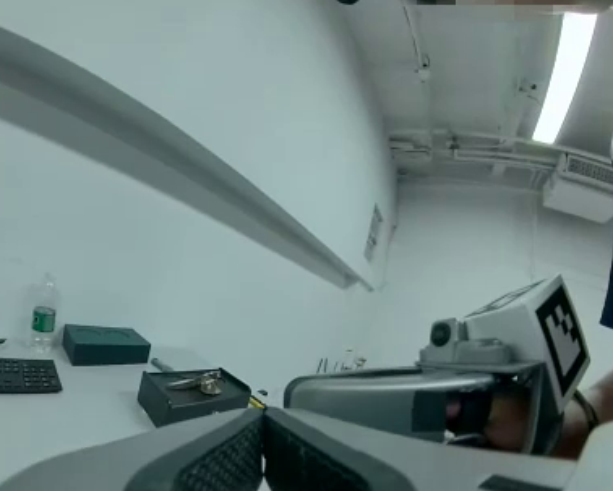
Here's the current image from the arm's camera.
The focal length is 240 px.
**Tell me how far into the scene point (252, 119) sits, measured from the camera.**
90.9 centimeters

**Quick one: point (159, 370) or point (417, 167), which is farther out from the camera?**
Point (417, 167)

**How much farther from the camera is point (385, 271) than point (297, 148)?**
174.1 centimeters

